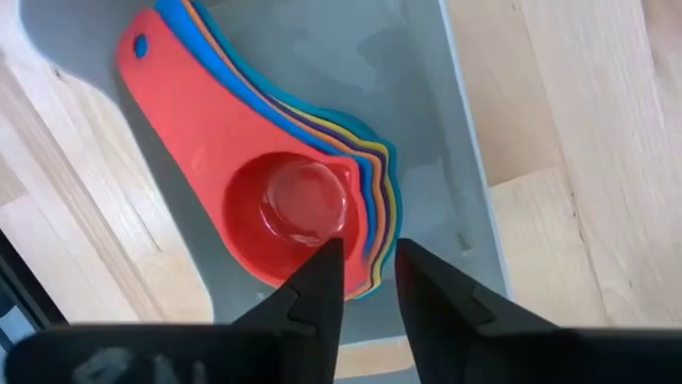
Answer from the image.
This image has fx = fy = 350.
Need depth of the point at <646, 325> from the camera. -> 7.9 inches
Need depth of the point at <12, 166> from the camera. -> 9.4 inches
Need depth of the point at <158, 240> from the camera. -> 9.3 inches
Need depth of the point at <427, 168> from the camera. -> 7.5 inches
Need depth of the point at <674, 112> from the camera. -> 6.5 inches
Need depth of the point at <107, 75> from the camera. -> 5.6 inches
